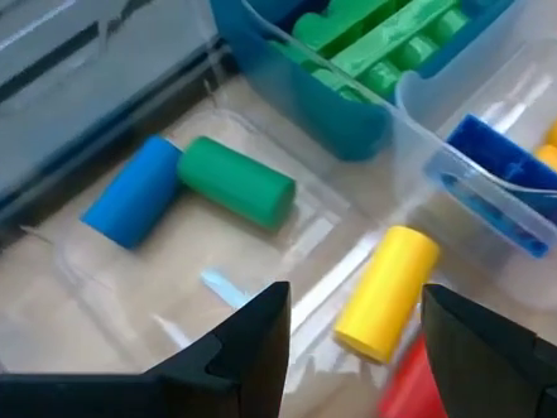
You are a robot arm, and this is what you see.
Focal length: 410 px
**How wide does the small blue block located at (124, 214) measure (cm)? No need to be exact.**
3 centimetres

**Do you know how wide the green cylinder located at (222, 174) is (cm)? No need to be exact.**
3 centimetres

**From where this photo was taken, how far away is the green cylinder located at (222, 174) (cm)? No need to be exact.**
22 centimetres

